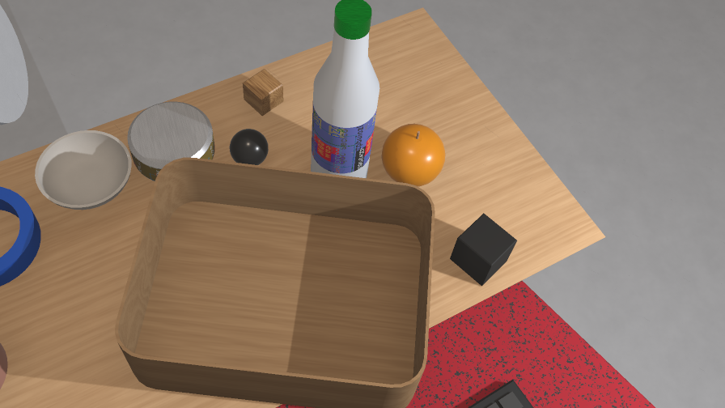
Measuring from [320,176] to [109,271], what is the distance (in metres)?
0.222

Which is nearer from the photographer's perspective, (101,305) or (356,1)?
(356,1)

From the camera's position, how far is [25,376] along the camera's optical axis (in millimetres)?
690

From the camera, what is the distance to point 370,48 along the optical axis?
0.920m

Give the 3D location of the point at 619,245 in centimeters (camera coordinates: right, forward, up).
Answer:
(62.6, 191.0, -10.2)

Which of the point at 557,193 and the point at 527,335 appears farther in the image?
the point at 557,193

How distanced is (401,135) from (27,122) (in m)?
1.480

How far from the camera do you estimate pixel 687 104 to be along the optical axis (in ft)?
7.096

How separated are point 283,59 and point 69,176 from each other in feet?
0.885

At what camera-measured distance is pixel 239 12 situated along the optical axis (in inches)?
87.27

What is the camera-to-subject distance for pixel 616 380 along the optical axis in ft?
2.392

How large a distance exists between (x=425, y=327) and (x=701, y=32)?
1999mm

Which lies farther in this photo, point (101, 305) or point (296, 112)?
point (296, 112)

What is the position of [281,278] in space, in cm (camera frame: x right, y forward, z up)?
(-7.8, 75.4, -7.2)

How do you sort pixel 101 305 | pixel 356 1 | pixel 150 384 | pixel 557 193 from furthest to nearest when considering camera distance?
1. pixel 557 193
2. pixel 101 305
3. pixel 150 384
4. pixel 356 1

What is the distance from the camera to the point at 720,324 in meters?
1.820

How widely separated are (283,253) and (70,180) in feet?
0.755

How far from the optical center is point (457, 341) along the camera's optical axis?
73.7 centimetres

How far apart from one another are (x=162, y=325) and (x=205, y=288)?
5.2cm

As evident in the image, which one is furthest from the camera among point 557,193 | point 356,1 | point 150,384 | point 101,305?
point 557,193

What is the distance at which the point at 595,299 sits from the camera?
183.0 cm

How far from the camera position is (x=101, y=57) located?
2.094 meters

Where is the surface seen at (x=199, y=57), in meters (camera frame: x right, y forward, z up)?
(-0.441, 2.119, 0.395)
